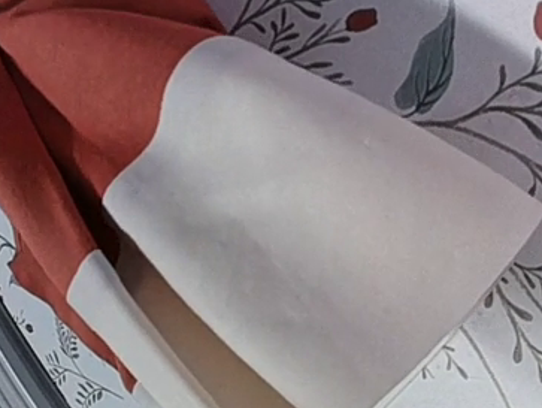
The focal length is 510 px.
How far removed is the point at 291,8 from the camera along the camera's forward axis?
0.143 m

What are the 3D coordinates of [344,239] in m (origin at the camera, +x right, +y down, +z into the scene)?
(0.014, 0.007, 0.097)

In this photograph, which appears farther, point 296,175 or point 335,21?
point 335,21

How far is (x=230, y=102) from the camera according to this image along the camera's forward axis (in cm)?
10.5

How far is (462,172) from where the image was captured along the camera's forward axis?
91 millimetres

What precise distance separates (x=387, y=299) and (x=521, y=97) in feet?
0.202

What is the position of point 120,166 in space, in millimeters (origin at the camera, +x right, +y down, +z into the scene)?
(-38, -10, 126)

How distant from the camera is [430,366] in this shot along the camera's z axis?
0.449ft

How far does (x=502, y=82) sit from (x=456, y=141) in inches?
0.76

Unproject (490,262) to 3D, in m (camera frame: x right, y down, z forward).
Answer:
(0.040, 0.010, 0.087)

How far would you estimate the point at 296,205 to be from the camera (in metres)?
0.101

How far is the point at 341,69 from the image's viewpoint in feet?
0.453

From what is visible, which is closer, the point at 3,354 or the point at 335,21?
the point at 335,21

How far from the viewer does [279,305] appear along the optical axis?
4.03 inches

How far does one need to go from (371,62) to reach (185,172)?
0.194ft

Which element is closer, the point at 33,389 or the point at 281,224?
the point at 281,224

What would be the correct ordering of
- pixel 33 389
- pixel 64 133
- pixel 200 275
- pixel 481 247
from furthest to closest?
pixel 33 389 → pixel 64 133 → pixel 200 275 → pixel 481 247

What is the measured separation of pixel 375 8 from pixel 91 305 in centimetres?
10.7

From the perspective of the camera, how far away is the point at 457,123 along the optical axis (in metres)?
0.122

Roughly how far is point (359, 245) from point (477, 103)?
0.053 metres

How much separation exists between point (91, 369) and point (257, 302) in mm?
169

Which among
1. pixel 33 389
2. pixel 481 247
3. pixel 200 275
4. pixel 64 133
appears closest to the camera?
pixel 481 247

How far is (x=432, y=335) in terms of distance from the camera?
92 mm
